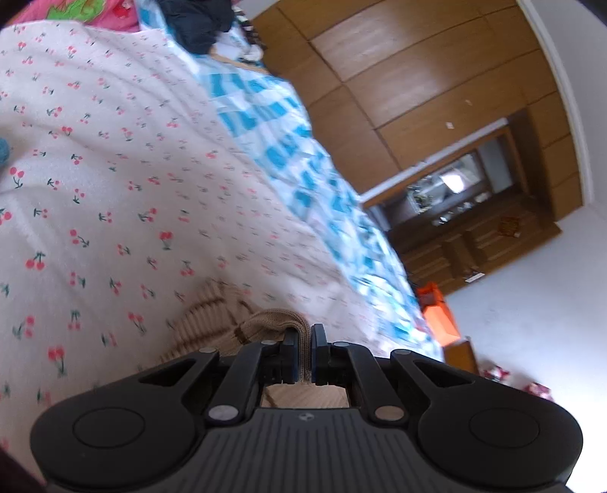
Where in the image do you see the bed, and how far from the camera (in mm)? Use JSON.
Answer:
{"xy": [113, 170], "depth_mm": 198}

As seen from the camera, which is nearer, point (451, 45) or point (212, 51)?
point (212, 51)

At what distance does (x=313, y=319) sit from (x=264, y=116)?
52.3 centimetres

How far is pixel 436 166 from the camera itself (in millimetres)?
2492

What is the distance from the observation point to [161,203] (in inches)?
9.19

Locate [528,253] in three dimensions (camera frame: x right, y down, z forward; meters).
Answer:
(2.133, -0.099, 2.089)

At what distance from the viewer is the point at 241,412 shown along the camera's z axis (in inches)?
2.37

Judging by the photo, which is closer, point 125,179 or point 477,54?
point 125,179

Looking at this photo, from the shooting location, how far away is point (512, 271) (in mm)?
2114

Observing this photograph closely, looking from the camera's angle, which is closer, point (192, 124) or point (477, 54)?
point (192, 124)

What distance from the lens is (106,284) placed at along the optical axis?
17.2cm

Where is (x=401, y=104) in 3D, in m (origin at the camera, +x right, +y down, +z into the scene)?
(0.703, -1.167, 1.756)

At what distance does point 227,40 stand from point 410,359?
974 mm

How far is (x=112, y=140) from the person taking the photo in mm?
215

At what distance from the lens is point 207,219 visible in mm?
291

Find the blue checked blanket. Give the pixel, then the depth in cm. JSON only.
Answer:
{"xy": [280, 151], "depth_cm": 60.5}

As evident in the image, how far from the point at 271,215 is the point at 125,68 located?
0.33 meters

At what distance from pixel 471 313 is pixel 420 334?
63.25 inches

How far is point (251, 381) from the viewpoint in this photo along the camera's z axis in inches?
2.96
